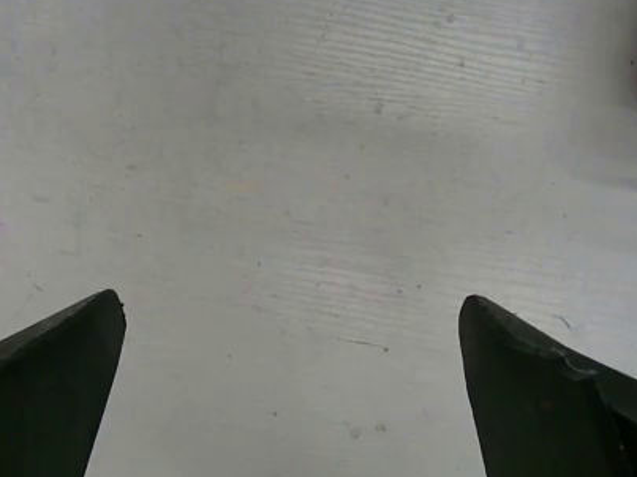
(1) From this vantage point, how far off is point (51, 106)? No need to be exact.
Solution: Approximately 346 millimetres
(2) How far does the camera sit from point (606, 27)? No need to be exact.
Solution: Approximately 302 millimetres
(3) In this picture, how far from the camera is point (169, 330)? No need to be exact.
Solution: Approximately 364 millimetres
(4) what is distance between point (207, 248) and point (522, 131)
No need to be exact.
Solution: Approximately 181 millimetres
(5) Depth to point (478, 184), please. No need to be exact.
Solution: Approximately 325 millimetres
